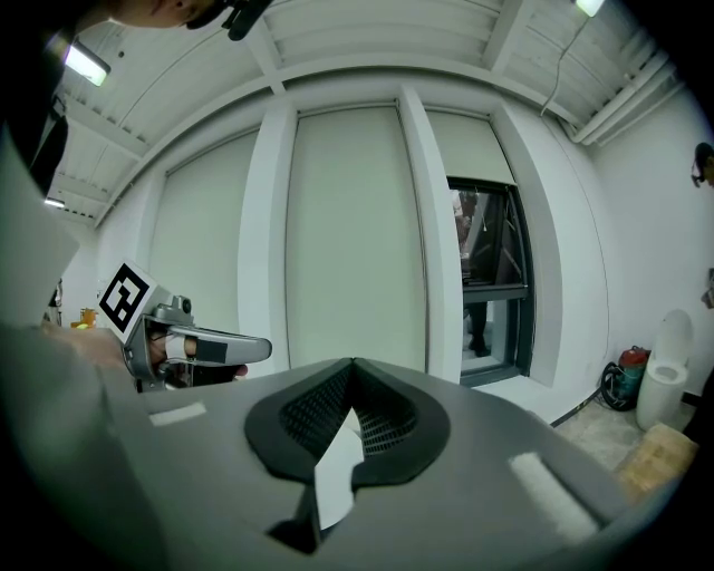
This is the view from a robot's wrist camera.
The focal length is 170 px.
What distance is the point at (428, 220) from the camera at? 31.3 inches.
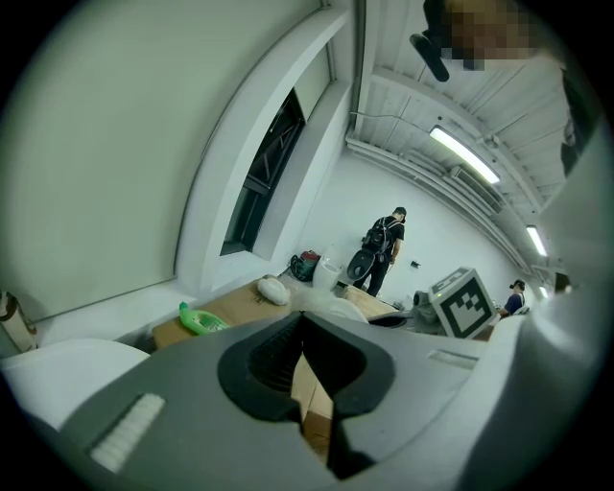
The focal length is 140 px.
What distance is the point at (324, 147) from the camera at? 55.4 inches.
